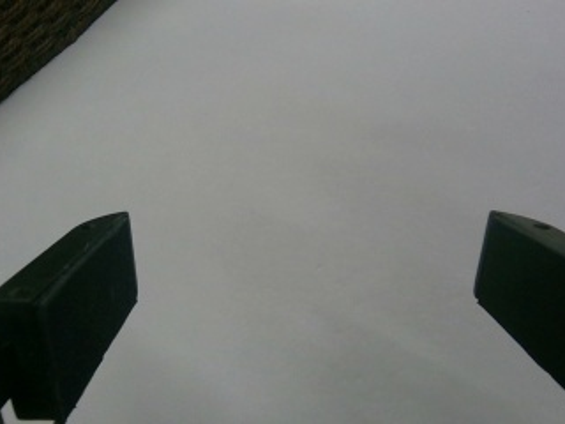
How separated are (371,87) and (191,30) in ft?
0.53

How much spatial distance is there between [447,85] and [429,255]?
0.348 ft

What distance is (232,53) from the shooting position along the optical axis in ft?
0.92

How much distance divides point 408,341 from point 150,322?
122 millimetres

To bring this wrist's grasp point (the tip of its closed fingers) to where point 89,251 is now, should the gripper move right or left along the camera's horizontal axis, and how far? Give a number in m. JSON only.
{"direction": "left", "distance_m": 0.041}

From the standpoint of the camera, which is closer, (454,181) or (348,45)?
(454,181)

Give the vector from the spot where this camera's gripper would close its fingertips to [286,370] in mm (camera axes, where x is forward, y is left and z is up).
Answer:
(54, 3, -62)

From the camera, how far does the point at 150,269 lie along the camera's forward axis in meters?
0.20

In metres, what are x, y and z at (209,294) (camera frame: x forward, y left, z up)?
(0.191, 0.037, -0.041)

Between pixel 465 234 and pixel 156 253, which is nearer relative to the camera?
pixel 465 234

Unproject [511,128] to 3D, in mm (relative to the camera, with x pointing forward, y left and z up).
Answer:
(200, -117, 43)

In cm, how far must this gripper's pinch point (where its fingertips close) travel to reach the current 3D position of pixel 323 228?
8.4

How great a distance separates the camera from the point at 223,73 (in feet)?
0.89

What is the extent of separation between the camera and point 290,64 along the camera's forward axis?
10.25 inches

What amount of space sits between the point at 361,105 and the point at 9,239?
236 millimetres

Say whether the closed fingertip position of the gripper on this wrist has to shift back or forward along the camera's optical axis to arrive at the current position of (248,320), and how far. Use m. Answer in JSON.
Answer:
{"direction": "forward", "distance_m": 0.068}

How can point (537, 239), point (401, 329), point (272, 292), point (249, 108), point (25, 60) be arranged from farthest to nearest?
point (25, 60)
point (249, 108)
point (272, 292)
point (401, 329)
point (537, 239)

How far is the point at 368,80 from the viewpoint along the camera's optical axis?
0.779ft

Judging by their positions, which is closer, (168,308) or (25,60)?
(168,308)

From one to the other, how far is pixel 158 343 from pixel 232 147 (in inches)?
4.70

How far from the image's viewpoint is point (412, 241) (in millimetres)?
182

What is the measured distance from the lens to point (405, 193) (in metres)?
0.20

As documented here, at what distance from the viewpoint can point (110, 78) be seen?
0.980ft

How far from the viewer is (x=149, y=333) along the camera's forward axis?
7.41 inches

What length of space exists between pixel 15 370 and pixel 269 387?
122 mm

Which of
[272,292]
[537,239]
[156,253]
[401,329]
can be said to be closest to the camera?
[537,239]

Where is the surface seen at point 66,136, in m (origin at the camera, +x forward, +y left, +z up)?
(0.275, 0.159, 0.055)
